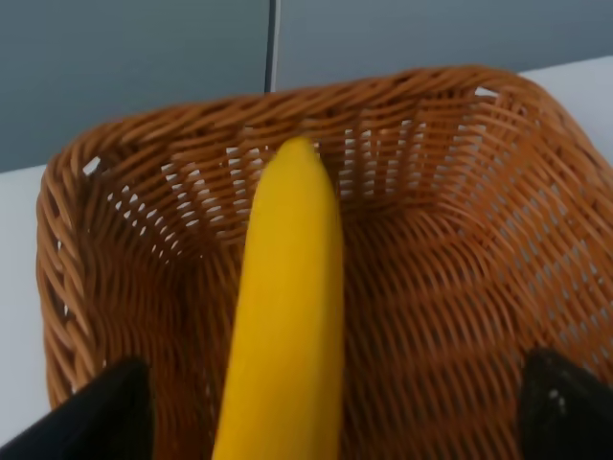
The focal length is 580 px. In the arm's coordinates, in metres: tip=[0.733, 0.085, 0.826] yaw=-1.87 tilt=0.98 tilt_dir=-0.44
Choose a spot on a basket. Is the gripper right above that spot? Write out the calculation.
Basket: pixel (460, 288)
Going straight down, the gripper lands at: (271, 458)
Error right in the image ≈ 0.072 m
Error up in the image ≈ 0.064 m
Image right, in the arm's axes = (cos(yaw), sin(yaw)) = (cos(-1.87), sin(-1.87)) = (-0.295, -0.956)
Image up, in the arm's axes = (-sin(yaw), cos(yaw)) = (0.956, -0.295)
Move = error right × image right + error up × image up = 0.072 × (-0.295, -0.956) + 0.064 × (0.956, -0.295) = (0.040, -0.088) m
Target = tip + move = (0.733, 0.085) + (0.040, -0.088) = (0.773, -0.003) m
Distance to move = √(0.040² + (-0.088)²) = 0.097 m
Lined up (within 0.02 m)? 0.097 ≥ 0.02, so no
